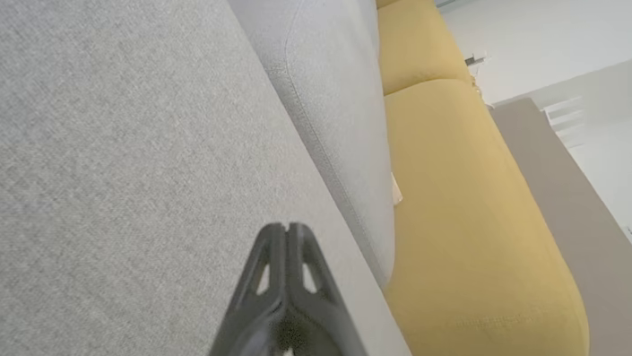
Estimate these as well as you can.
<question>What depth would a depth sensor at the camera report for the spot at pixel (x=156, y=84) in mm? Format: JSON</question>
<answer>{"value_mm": 231}</answer>
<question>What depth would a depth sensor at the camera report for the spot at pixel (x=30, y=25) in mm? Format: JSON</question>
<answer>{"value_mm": 165}</answer>
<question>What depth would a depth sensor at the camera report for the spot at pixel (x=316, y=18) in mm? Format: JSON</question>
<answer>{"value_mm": 850}</answer>
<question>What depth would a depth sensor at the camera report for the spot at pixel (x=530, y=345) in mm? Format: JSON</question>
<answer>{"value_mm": 843}</answer>
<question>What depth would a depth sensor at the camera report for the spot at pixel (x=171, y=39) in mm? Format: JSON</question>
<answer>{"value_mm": 260}</answer>
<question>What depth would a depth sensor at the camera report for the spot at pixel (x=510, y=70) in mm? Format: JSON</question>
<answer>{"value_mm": 2212}</answer>
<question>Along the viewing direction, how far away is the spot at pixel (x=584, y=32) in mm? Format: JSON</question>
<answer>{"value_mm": 2211}</answer>
